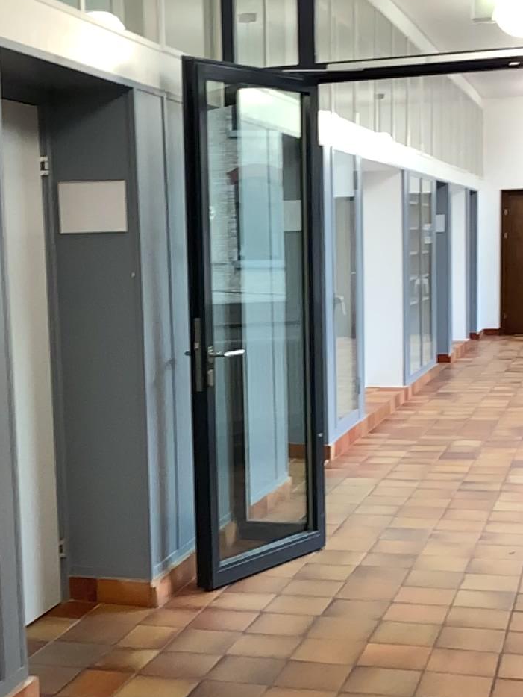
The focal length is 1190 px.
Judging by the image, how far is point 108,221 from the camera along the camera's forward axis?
4933mm

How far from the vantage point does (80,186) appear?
486 centimetres

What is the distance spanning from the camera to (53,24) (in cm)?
400

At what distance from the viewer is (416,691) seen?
13.0 ft

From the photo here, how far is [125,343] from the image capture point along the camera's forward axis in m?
4.96

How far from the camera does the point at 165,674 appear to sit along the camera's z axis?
4.16 meters

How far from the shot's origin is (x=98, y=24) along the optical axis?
14.5 ft

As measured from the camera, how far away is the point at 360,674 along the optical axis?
162 inches

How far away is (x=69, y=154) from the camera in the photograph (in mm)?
4809
